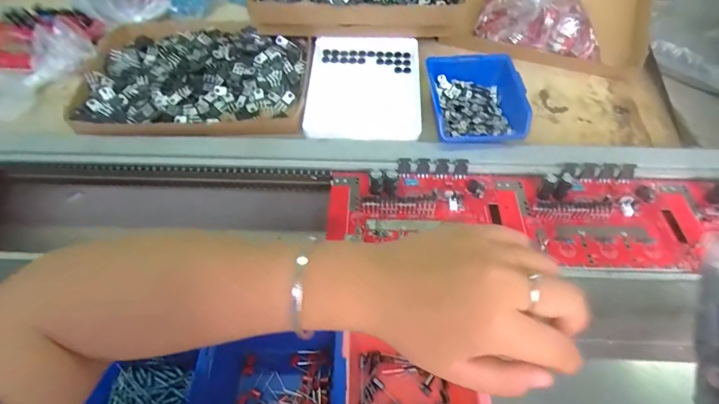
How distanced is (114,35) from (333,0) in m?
0.363

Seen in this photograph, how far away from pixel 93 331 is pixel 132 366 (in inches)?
7.94

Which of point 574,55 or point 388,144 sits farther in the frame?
point 574,55

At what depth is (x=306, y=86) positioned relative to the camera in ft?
1.810

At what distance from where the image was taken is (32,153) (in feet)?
1.688

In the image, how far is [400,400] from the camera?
372 mm

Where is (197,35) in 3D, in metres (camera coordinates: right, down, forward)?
(-0.253, -0.261, 0.610)

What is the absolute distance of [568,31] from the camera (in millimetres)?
580

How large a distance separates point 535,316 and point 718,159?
48.4 centimetres

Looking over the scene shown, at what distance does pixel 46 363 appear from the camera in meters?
0.218

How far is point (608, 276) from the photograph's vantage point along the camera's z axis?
0.392 m

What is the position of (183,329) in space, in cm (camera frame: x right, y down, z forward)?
(-10.7, 7.7, 23.7)

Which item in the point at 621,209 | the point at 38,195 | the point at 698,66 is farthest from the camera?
the point at 698,66

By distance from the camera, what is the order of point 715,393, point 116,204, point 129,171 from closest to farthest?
point 715,393 < point 129,171 < point 116,204

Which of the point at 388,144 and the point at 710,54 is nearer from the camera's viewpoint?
the point at 388,144

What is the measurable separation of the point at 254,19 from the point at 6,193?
1.398 feet

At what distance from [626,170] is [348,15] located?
41.3cm

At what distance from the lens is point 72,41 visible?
59.8cm

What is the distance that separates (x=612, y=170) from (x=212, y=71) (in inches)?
21.77

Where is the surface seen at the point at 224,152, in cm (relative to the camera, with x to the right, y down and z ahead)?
(-17.7, -6.6, 51.1)

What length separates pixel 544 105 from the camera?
1.885ft

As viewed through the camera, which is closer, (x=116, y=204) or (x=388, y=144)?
(x=388, y=144)

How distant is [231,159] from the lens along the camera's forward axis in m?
0.502
